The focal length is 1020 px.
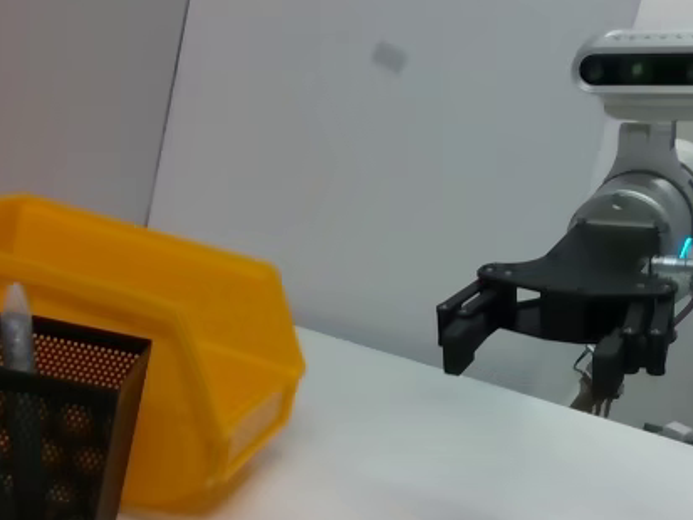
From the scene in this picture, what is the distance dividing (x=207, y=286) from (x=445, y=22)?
15.47 inches

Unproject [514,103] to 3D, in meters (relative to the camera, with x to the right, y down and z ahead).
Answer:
(0.152, -0.142, 0.920)

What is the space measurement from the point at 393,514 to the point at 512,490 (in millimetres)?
114

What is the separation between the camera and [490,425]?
80.9 cm

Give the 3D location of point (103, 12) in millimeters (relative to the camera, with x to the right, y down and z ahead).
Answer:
(-193, -197, 824)

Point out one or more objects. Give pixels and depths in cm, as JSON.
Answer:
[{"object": "pen holder", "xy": [12, 468], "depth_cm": 43.1}, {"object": "yellow bin", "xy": [168, 406], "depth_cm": 53.1}]

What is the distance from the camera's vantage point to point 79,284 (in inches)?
20.97

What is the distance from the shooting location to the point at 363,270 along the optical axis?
0.976 meters

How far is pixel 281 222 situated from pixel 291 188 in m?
0.034

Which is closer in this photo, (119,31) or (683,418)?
(119,31)

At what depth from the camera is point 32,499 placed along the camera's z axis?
1.413 ft

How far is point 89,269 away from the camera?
675mm

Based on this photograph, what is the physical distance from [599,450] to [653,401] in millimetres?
2188

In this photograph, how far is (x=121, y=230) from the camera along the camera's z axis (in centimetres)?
66.8

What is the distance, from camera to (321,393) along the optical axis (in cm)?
79.8

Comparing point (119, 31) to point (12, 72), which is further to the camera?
point (119, 31)

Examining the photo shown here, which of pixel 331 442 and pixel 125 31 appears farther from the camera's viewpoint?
pixel 125 31

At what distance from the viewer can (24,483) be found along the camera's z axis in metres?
0.431
